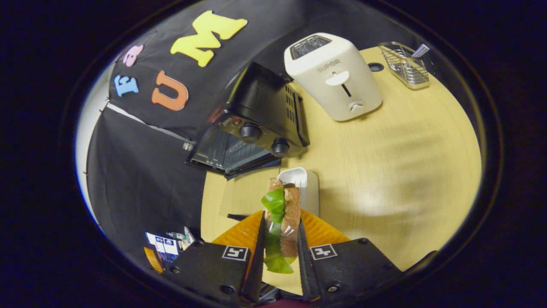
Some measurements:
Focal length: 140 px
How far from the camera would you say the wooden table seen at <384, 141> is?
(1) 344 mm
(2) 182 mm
2
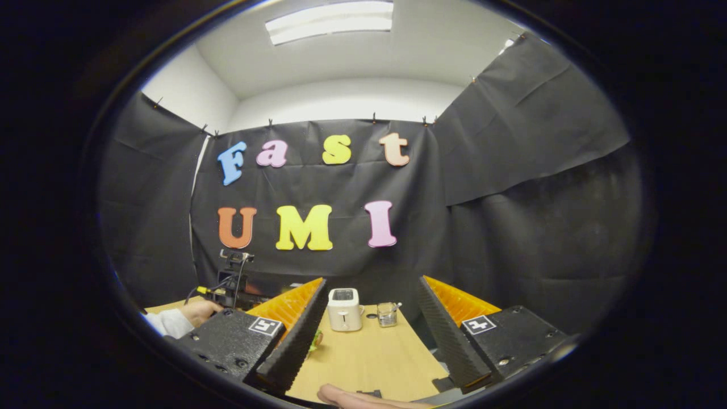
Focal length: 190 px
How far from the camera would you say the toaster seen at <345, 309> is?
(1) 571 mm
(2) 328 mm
1
